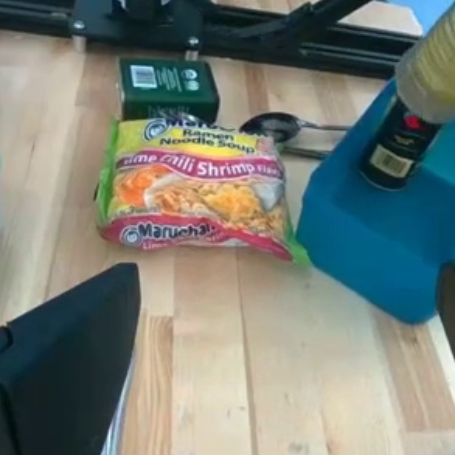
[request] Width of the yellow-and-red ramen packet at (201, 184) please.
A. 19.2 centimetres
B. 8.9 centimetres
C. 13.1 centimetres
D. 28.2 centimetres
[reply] C
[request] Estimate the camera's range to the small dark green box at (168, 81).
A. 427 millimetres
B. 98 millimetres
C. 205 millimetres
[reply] A
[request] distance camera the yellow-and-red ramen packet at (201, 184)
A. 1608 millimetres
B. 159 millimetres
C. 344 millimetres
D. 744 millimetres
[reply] C
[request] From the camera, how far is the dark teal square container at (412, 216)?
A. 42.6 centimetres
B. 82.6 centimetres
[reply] A
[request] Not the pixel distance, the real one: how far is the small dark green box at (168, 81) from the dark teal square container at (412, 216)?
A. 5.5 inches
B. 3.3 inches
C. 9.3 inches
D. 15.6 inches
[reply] C
